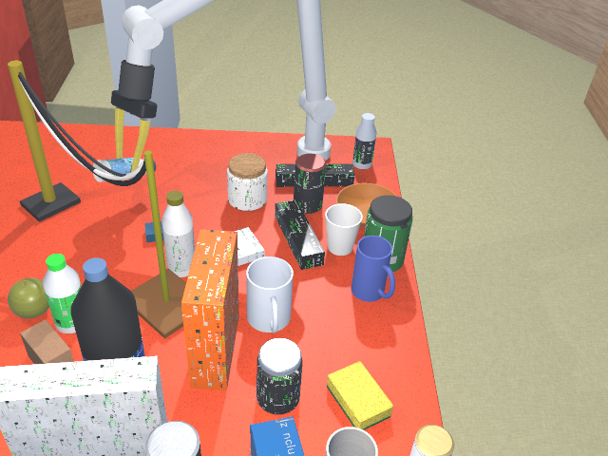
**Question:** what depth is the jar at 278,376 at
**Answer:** 1.00 metres

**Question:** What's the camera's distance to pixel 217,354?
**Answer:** 1.03 metres

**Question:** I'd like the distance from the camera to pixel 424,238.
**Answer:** 2.39 metres

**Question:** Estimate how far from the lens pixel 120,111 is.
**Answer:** 1.37 metres

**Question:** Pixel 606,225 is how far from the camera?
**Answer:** 2.51 metres

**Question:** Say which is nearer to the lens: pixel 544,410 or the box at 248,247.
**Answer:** the box at 248,247

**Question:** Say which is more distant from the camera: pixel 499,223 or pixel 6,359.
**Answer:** pixel 499,223

